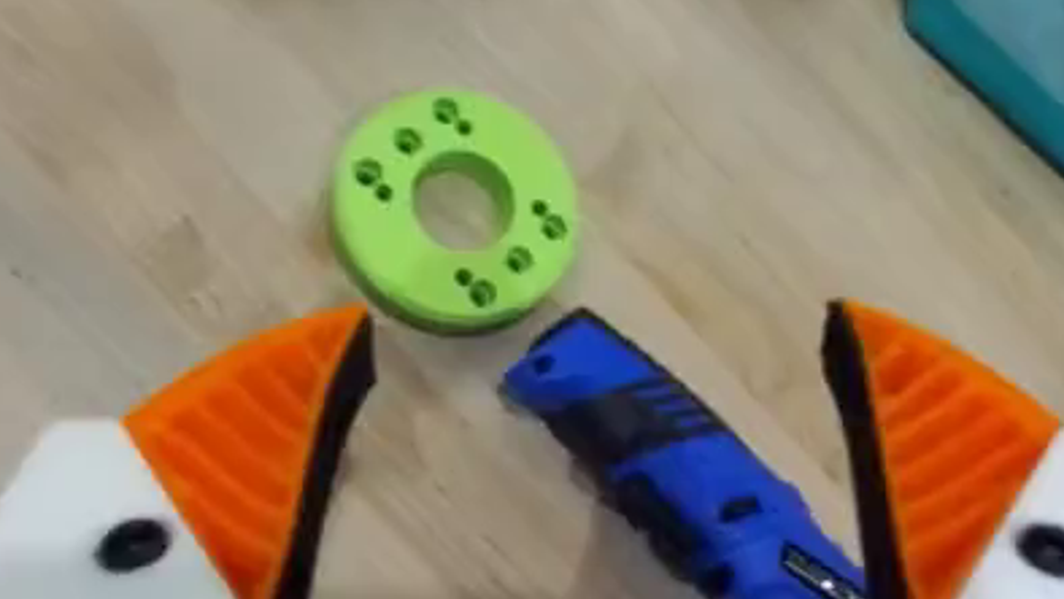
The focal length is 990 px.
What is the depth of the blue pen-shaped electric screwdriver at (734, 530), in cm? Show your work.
True size ≈ 4.9 cm
Edge pixels: (686, 581), (783, 480)
Size in the image = √((783 − 686)² + (581 − 480)²) = 140 px
Distance from the camera = focal length × true size / size in the image = 990 × 4.9 / 140 = 34.6 cm
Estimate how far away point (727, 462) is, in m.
0.338
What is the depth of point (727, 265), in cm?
40.9
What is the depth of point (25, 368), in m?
0.307
